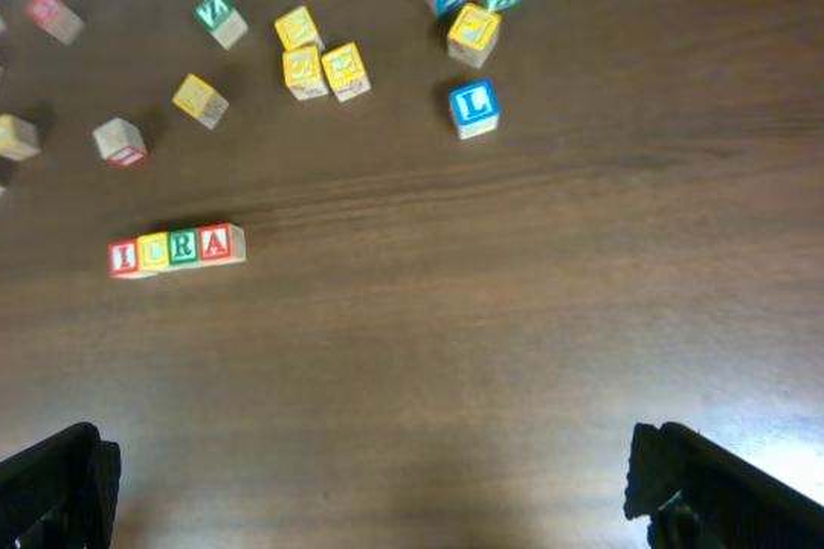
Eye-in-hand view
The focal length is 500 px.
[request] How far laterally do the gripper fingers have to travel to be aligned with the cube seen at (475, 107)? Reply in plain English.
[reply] The lateral move that lines the hand up with the cube seen at (475, 107) is 9.8 cm to the right.
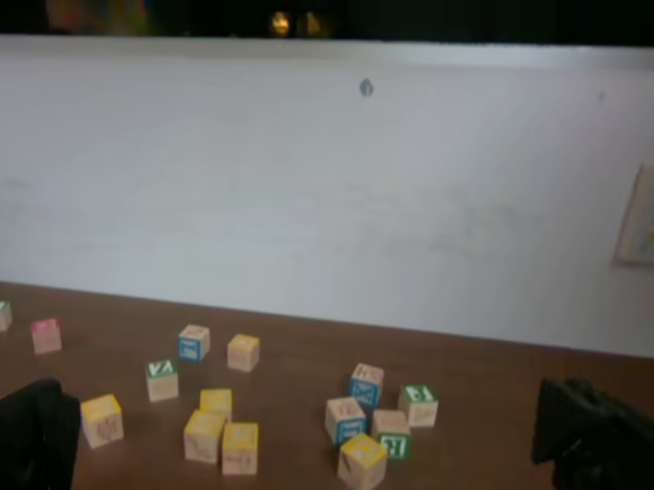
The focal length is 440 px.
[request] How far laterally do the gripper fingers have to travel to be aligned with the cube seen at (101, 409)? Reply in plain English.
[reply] The lateral move that lines the hand up with the cube seen at (101, 409) is 17.4 cm to the left.
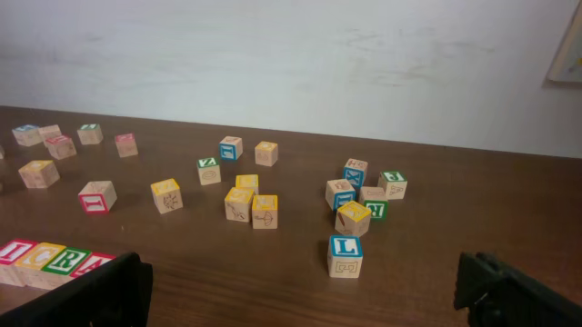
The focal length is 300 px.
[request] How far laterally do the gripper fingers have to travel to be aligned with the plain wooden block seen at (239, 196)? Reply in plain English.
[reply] The lateral move that lines the hand up with the plain wooden block seen at (239, 196) is 6.3 cm to the left.
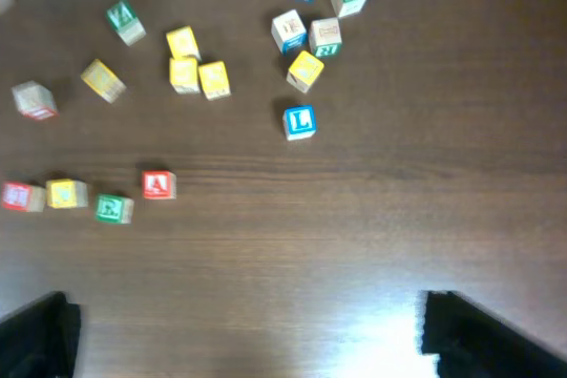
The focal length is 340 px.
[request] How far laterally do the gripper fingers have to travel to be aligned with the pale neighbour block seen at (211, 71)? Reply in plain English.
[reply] The lateral move that lines the hand up with the pale neighbour block seen at (211, 71) is 2.8 cm to the left.
